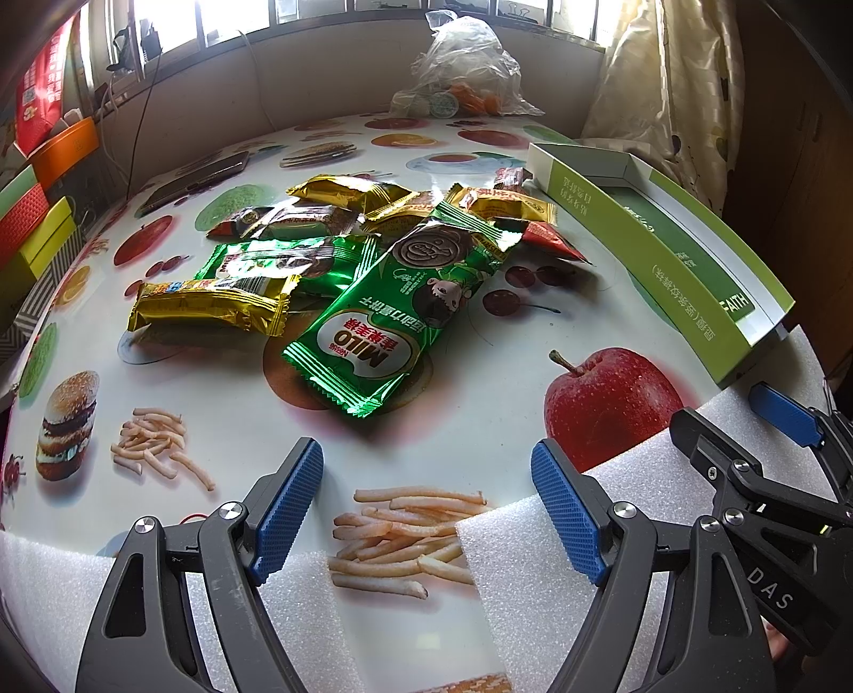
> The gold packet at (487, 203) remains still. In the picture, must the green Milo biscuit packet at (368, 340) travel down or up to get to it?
up
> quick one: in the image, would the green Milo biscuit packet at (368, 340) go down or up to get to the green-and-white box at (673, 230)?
up
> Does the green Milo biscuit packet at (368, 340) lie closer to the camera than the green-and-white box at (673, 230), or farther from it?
closer
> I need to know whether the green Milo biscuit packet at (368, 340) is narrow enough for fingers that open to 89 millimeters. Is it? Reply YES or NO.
YES
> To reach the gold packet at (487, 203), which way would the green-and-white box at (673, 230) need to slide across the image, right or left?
left
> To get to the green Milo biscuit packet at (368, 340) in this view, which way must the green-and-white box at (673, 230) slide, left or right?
left
